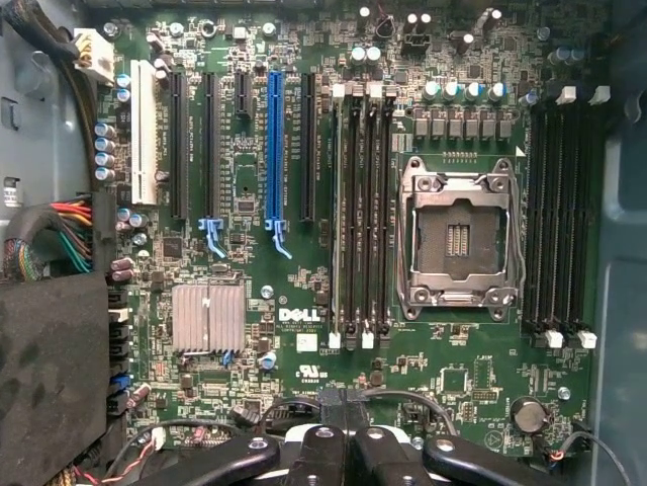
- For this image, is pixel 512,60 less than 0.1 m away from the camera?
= no
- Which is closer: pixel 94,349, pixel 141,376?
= pixel 94,349
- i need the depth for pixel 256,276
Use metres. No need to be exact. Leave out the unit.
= 0.26
